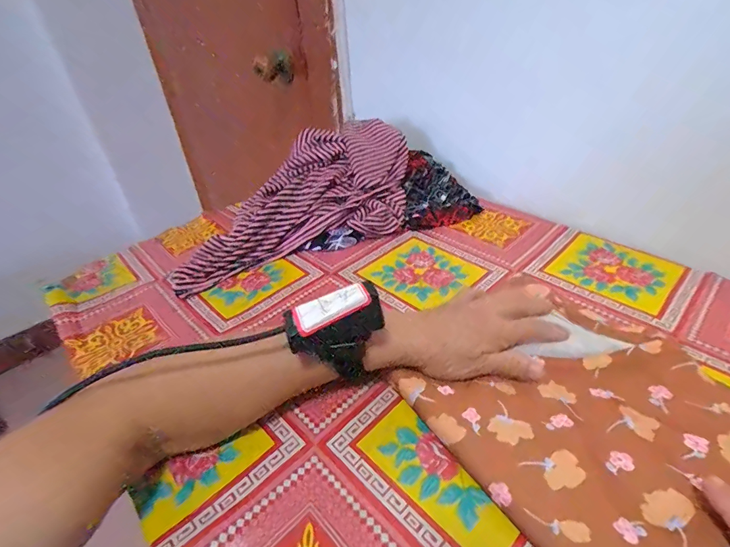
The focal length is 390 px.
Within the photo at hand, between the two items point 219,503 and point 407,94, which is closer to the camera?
point 219,503

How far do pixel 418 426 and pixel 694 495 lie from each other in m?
0.17

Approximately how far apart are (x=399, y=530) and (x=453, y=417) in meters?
0.08

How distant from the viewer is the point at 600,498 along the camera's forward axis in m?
0.23

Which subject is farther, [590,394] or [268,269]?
[268,269]

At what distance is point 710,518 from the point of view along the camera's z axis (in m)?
0.22

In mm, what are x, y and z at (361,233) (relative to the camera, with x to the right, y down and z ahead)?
(-4, -54, 512)

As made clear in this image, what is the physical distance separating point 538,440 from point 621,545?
0.07m

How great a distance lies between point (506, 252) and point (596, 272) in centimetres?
10.0

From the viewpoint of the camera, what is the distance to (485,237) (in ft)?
1.70

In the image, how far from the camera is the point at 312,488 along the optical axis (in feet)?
0.89

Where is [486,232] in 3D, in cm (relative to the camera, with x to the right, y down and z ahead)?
(16.5, -5.6, 52.5)

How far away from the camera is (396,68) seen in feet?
2.16

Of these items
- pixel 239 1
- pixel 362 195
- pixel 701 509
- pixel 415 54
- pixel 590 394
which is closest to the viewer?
pixel 701 509

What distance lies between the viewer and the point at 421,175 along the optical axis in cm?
57.8

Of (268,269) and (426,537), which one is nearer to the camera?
(426,537)

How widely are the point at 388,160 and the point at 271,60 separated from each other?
0.21 m

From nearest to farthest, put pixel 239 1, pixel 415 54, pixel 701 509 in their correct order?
pixel 701 509
pixel 239 1
pixel 415 54

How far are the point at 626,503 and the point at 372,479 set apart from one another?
15.6cm

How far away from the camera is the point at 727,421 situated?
26.9 centimetres

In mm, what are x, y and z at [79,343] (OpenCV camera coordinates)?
(-292, 72, 397)

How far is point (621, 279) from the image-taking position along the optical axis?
0.43m

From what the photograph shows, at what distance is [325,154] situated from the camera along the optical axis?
54.7cm
